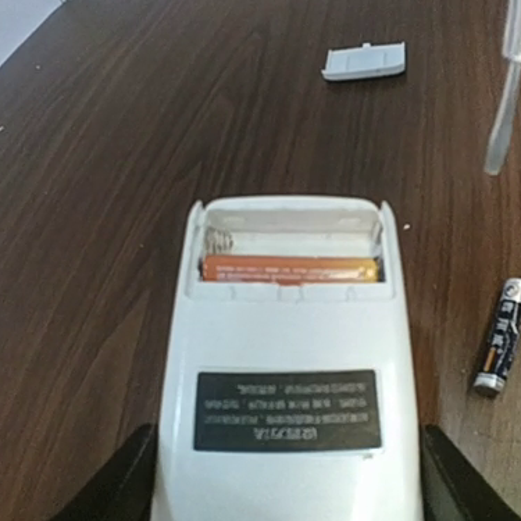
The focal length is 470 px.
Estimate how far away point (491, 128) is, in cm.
21.2
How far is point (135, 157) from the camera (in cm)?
28.6
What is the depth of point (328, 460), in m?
0.08
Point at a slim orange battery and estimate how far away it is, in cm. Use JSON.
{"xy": [218, 267], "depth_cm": 11.3}
